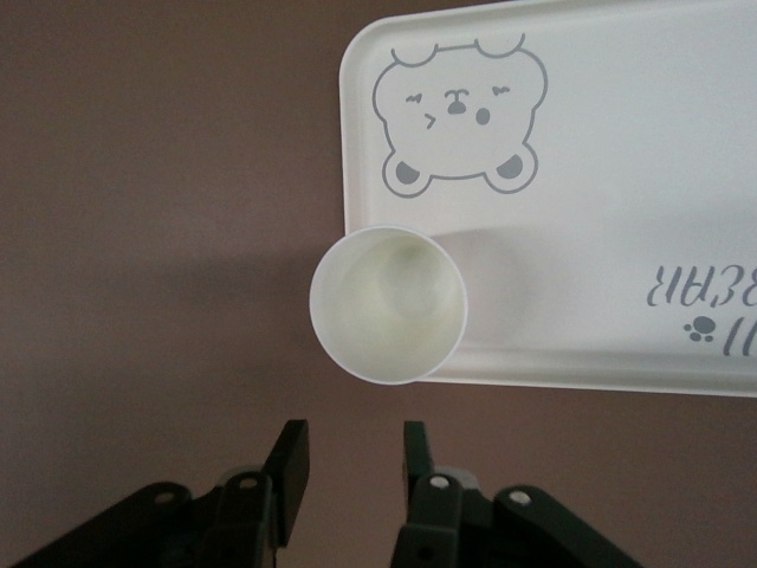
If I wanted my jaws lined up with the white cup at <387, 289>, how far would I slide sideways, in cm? It's 1.3 centimetres to the right.
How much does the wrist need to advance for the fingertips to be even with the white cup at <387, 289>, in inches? 5.5 inches or so.
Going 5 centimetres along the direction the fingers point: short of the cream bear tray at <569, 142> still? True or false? true
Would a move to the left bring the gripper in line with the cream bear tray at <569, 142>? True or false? false
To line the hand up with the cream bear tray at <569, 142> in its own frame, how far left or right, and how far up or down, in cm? The gripper should go 11.9 centimetres to the right and 13.8 centimetres up.
